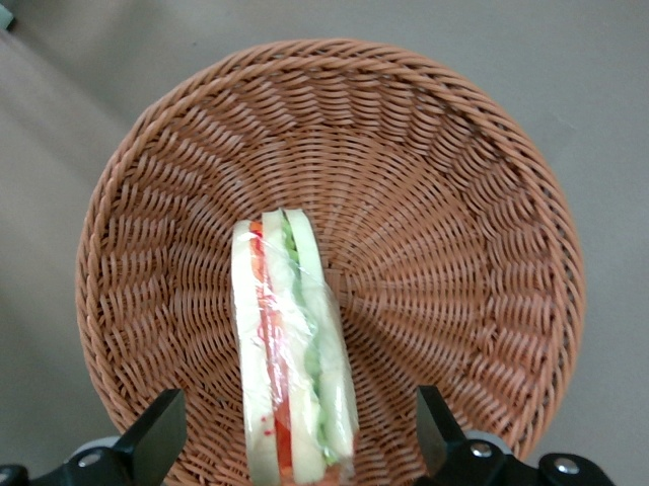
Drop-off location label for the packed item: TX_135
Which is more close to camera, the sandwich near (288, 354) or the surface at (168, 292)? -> sandwich near (288, 354)
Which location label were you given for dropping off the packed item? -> TX_135
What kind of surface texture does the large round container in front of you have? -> It has a woven wicker texture.
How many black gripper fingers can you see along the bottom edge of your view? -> I can see two black gripper fingers.
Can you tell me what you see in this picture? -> I see a wrapped sandwich with white bread and red and green filling lying in a round brown wicker basket on a grey surface, with black gripper fingers at the bottom.
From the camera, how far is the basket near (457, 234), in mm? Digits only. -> 258
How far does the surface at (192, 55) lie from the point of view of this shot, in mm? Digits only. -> 277
